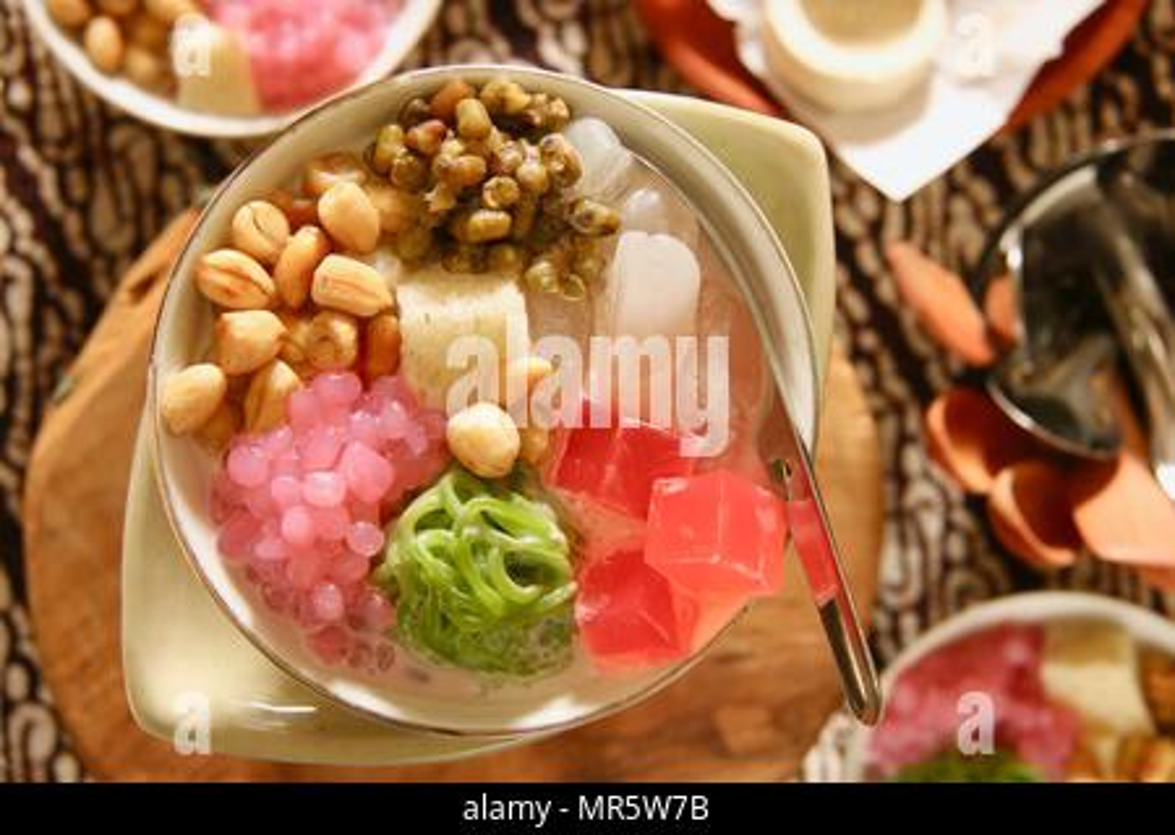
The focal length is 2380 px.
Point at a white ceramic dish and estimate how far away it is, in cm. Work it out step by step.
Pixel: (194, 322)
Opposite edges: (131, 682), (805, 134)
Span in pixels = sqrt((805 - 131)**2 + (682 - 134)**2) = 869 px
Physical span ~ 17.1 cm
Distance = focal length * physical span / span in pixels = 2380 * 17.1 / 869 = 46.8 cm
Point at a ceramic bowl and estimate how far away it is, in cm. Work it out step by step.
Pixel: (197, 324)
Opposite edges: (259, 648), (672, 126)
Span in pixels = sqrt((672 - 259)**2 + (648 - 126)**2) = 666 px
Physical span ~ 13.0 cm
Distance = focal length * physical span / span in pixels = 2380 * 13.0 / 666 = 46.5 cm
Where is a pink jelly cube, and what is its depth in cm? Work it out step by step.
Pixel: (620, 463)
Opposite edges: (552, 468), (695, 460)
Span in pixels = sqrt((695 - 552)**2 + (468 - 460)**2) = 143 px
Physical span ~ 2.8 cm
Distance = focal length * physical span / span in pixels = 2380 * 2.8 / 143 = 46.6 cm
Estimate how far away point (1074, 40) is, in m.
0.570
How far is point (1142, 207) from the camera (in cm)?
57.8
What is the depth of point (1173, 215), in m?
0.577
